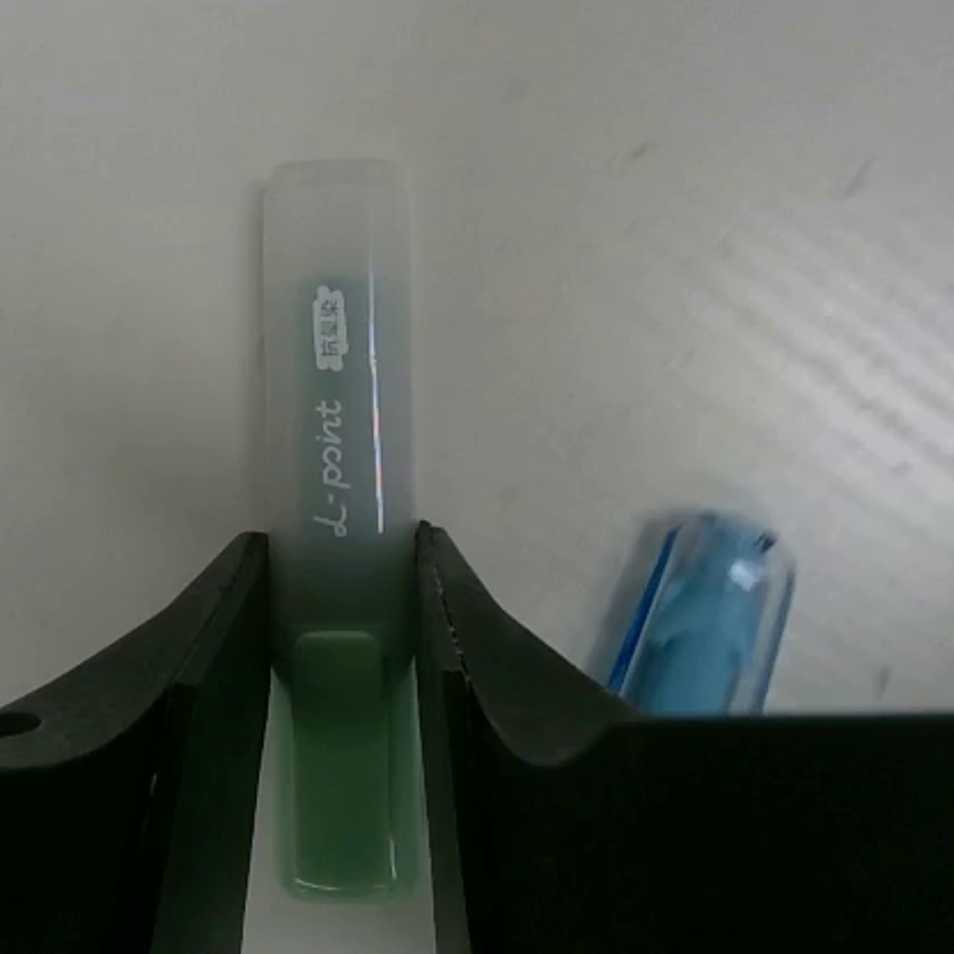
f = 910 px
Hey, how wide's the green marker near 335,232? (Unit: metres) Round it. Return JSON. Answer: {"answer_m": 0.02}
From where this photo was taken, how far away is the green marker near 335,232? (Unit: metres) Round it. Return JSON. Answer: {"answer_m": 0.14}
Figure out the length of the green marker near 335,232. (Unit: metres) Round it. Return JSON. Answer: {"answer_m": 0.11}
